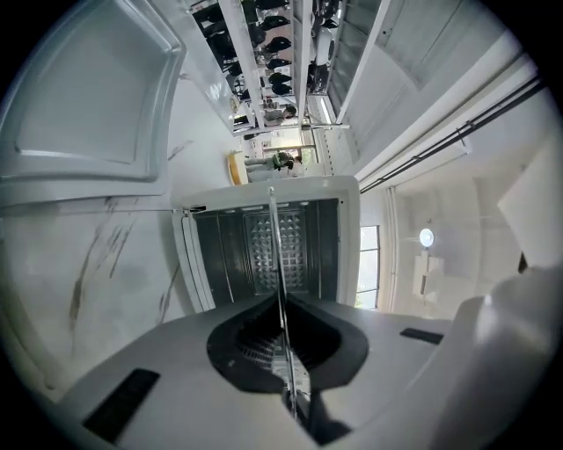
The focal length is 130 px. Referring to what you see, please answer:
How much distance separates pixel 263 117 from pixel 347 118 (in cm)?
289.6

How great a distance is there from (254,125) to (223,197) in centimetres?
269.7

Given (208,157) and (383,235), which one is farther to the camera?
(383,235)

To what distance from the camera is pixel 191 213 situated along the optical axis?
0.588 feet

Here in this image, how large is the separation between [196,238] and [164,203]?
73 mm

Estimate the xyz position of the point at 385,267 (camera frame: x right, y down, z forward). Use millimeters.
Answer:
(4154, 1547, 4298)

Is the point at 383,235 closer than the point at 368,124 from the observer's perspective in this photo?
No

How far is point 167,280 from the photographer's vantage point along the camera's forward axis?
0.15 metres

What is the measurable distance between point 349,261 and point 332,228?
0.05 meters

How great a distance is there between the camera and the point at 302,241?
428 millimetres

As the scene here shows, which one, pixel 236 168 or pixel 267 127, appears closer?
pixel 236 168

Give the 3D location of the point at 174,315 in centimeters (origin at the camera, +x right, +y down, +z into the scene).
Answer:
(-15.7, 13.2, 14.6)

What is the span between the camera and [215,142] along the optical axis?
0.32 m

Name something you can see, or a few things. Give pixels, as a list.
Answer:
- rack (279, 264)

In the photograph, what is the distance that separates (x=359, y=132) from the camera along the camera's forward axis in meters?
2.35

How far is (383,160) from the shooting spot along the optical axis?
5.777 feet

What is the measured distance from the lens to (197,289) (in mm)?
179

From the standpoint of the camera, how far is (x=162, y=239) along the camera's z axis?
153 millimetres
